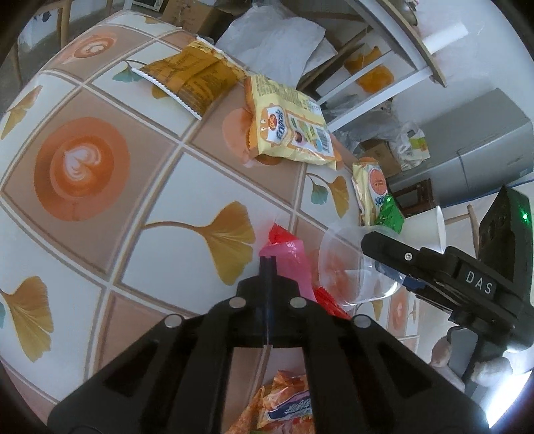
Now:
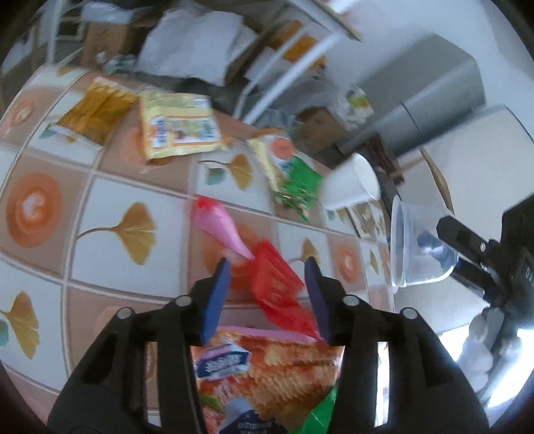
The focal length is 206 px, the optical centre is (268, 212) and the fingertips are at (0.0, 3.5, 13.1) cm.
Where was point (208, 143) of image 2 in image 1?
[322, 157]
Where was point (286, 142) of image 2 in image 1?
[381, 176]
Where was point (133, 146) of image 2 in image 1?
[239, 130]
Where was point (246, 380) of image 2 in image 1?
[309, 421]
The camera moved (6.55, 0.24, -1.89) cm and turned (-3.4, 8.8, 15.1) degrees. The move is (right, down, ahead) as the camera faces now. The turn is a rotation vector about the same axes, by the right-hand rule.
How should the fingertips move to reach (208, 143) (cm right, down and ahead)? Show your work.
Match in image 1: (322, 157)
Lens distortion: too large to triangulate
Depth ~ 19.4 cm
Right of the camera ~ -6.1 cm
Down from the camera ~ -7.0 cm
Offset = (right, down, depth) - fingertips = (-6.1, -7.0, 19.4) - (0.0, 3.5, 13.1) = (-6.1, -10.5, 6.3) cm
Between the fingers? no
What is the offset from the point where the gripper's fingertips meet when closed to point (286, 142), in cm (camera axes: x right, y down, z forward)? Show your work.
Match in image 1: (381, 176)
Lens distortion: too large to triangulate
Depth ~ 27.1 cm
Right of the camera ~ 2.6 cm
Down from the camera ~ -9.6 cm
Offset = (right, down, depth) - fingertips = (2.6, -9.6, 27.1) - (0.0, 3.5, 13.1) = (2.6, -13.1, 14.0) cm
Between the fingers? no
